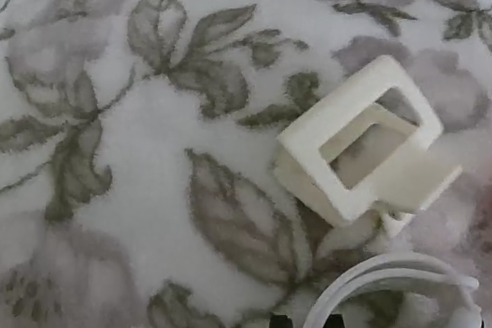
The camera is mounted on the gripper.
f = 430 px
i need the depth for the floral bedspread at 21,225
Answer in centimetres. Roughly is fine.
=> The camera is 14 cm from the floral bedspread at 21,225.
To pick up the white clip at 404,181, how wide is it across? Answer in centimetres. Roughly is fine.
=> 5 cm, roughly.
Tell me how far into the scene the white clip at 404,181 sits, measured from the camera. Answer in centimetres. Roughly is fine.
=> The white clip at 404,181 sits about 13 cm away.
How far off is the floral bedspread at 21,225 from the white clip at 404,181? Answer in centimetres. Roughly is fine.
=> Around 14 cm.
